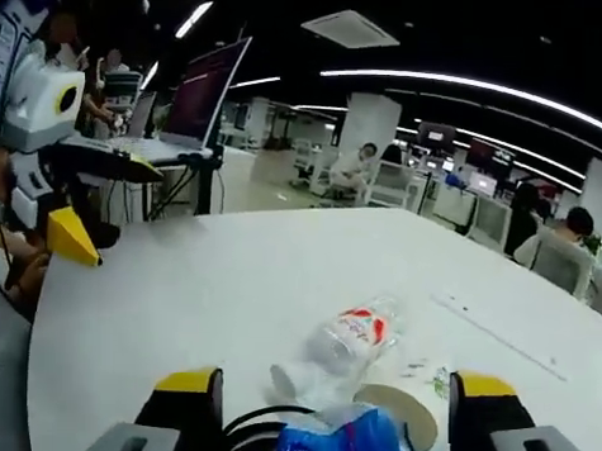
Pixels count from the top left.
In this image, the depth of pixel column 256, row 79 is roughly 17 feet.
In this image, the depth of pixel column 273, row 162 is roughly 16 feet.
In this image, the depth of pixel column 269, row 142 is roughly 18 feet.
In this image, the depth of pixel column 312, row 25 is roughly 9 feet.
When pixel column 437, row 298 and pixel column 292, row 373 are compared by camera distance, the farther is pixel column 437, row 298.
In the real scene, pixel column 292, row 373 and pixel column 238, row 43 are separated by 2 feet, point to point.
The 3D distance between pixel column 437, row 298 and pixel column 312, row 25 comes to 12 feet.
